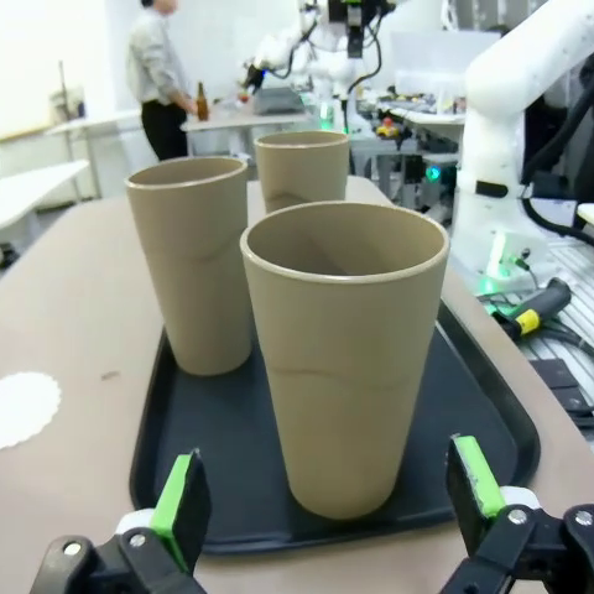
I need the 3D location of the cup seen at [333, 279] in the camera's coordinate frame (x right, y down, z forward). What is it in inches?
(0.4, -0.3, 5.8)

